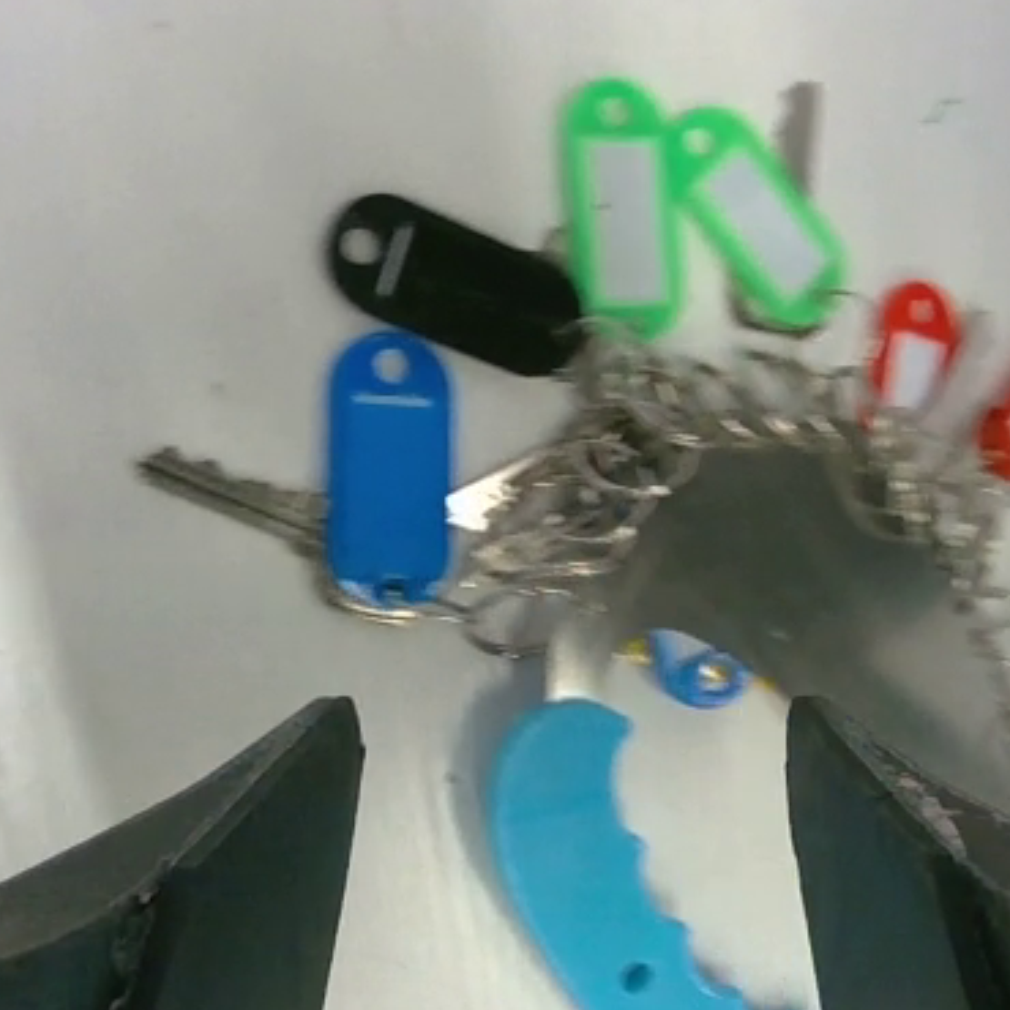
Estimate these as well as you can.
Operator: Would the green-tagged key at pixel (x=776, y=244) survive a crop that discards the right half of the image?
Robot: no
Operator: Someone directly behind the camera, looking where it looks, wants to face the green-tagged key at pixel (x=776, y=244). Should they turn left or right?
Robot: right
